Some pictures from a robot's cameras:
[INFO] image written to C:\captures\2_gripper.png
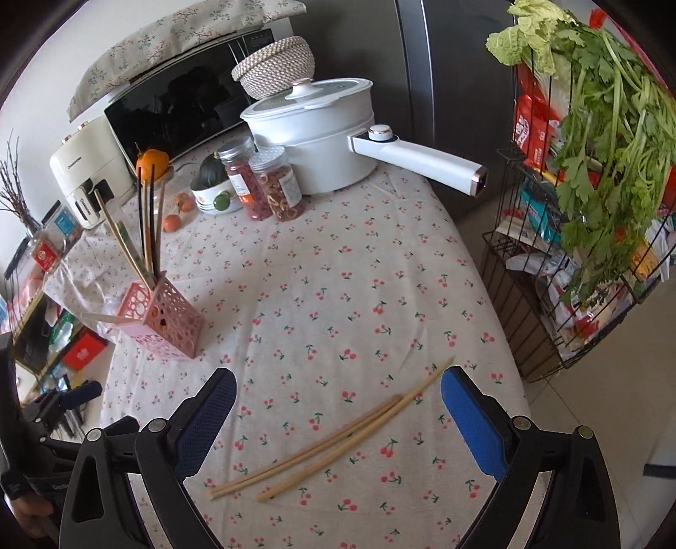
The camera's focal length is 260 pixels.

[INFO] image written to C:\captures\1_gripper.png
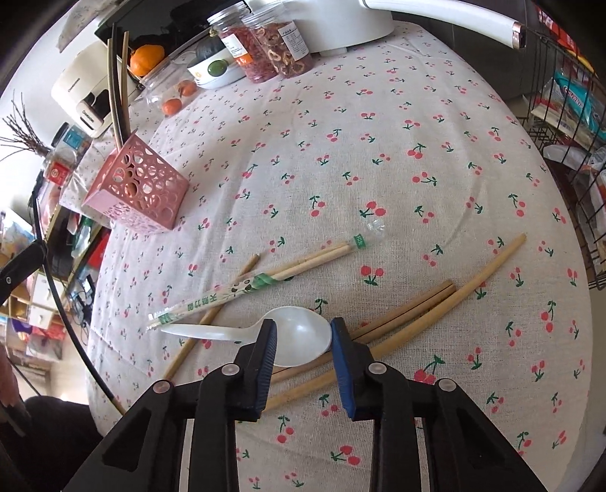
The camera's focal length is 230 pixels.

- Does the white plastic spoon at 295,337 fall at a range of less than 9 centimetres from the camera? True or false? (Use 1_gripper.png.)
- False
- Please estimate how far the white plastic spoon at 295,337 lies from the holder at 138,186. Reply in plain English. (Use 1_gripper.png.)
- 20.5 centimetres or so.
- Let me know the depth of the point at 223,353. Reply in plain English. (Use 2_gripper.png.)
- 29.8 centimetres or so.
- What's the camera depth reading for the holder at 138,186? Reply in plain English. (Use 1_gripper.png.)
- 17.8 centimetres from the camera.
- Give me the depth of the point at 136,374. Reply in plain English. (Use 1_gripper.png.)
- Its depth is about 18.2 centimetres.
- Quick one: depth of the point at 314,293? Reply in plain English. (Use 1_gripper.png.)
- 14.4 centimetres.
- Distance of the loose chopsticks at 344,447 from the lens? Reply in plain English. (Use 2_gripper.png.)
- 21.0 centimetres, roughly.
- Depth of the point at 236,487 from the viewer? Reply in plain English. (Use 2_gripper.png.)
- Its depth is about 19.8 centimetres.
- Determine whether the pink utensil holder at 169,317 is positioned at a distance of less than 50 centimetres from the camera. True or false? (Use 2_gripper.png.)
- True
